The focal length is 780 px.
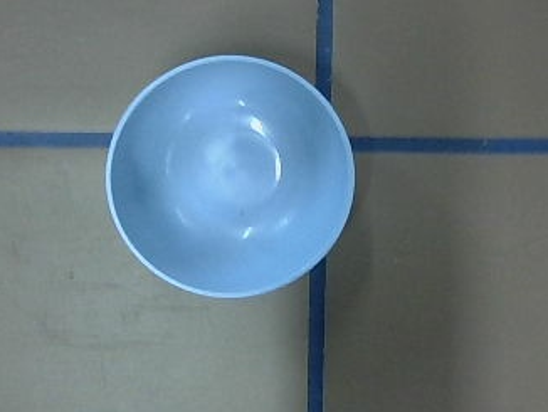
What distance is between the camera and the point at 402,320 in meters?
0.432

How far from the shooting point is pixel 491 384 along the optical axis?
43.8 cm

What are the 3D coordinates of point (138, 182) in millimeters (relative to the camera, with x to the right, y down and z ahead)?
(-70, -12, 405)

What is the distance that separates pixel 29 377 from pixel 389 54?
0.259 m

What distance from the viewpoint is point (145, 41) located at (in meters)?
0.403

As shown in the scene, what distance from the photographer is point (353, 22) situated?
1.328ft

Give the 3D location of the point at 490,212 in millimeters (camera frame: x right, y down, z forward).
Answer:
(118, 4, 423)

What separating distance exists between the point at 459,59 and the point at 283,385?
0.662ft

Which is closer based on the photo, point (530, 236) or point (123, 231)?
point (123, 231)

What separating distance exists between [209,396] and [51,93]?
183mm

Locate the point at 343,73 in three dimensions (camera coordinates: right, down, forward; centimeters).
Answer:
(3.7, -7.1, 40.9)

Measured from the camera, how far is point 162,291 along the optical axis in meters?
0.423

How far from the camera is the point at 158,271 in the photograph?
0.394 m

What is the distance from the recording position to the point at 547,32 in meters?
0.409

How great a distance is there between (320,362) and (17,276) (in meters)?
0.170

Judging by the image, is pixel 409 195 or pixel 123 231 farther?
pixel 409 195

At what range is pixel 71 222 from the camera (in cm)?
41.7

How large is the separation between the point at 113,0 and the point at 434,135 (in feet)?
0.603

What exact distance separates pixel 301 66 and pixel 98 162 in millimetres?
119

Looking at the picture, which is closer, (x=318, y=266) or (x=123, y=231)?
(x=123, y=231)

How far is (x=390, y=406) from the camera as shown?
43.9cm
